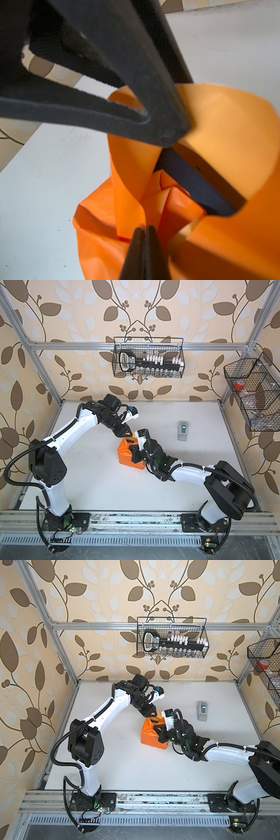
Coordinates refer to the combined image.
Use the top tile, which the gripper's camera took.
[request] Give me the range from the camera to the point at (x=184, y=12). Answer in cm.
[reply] 48.5
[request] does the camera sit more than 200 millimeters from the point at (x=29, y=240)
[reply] yes
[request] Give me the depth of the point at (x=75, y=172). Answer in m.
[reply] 0.363
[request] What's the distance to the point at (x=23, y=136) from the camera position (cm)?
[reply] 58.1
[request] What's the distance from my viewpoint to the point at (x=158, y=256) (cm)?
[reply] 7.4
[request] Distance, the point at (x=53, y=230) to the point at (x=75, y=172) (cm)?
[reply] 9.5
